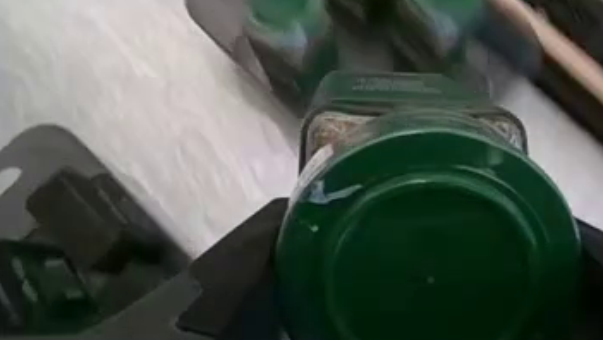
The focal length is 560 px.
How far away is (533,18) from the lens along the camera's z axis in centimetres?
40.3

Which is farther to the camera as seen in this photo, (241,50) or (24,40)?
(24,40)

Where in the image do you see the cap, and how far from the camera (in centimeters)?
(425, 253), 7.5 centimeters

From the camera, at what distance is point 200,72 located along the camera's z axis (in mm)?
434

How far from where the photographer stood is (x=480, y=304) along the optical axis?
0.076 metres

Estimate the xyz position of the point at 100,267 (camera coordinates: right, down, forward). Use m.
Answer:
(-0.107, 0.052, 0.316)

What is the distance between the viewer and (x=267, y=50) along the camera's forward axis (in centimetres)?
33.2

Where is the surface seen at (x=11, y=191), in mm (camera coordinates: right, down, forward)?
(-174, 12, 355)

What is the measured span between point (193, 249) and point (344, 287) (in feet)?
1.114

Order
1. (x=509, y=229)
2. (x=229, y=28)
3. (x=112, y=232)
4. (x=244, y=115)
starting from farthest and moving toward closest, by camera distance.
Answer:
(x=244, y=115) → (x=229, y=28) → (x=112, y=232) → (x=509, y=229)

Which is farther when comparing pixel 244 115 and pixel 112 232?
pixel 244 115

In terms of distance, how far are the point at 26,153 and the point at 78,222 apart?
58 mm

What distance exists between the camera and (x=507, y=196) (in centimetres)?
7.4

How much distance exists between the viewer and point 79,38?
451 mm

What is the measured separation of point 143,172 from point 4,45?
16.0cm

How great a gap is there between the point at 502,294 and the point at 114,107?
15.84 inches

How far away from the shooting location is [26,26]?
0.459m

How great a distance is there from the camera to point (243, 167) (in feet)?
1.358
